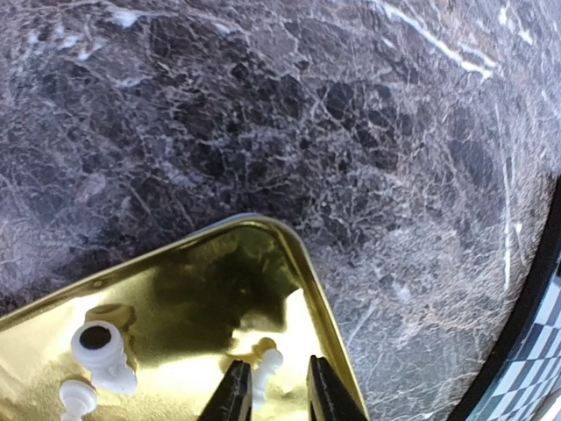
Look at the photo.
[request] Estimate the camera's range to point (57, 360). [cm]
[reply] 8.3
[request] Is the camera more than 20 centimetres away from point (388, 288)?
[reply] no
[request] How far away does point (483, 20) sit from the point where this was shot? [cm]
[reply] 11.0
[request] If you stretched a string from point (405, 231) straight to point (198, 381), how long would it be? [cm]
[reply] 10.1
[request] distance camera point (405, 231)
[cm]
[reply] 11.5
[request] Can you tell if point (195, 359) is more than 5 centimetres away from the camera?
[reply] yes
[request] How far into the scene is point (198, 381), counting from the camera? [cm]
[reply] 10.0
